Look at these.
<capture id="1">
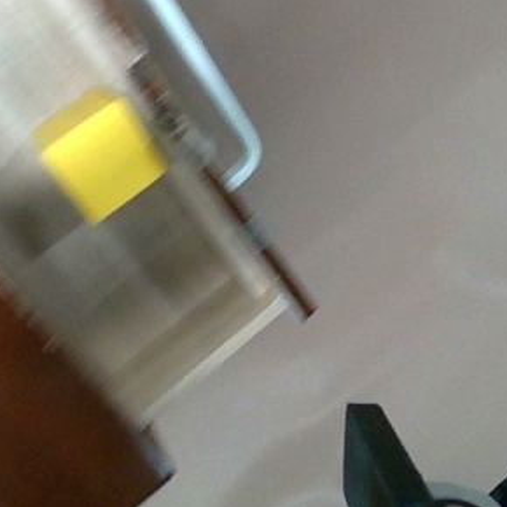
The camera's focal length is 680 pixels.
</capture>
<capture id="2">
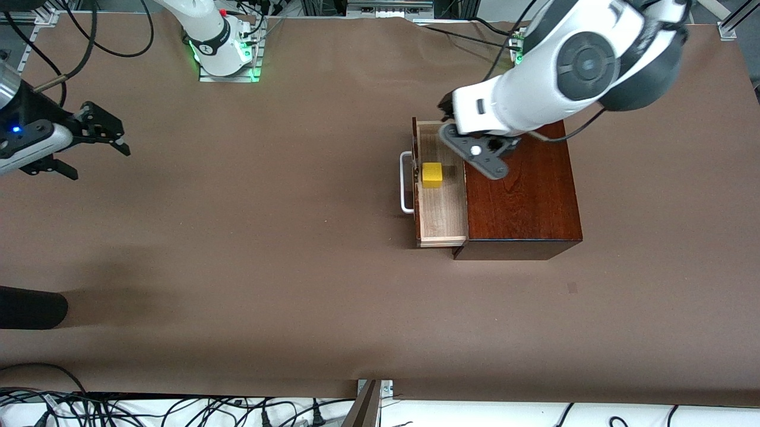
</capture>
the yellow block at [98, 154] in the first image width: 5.3 centimeters
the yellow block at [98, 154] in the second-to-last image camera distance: 35.7 centimeters
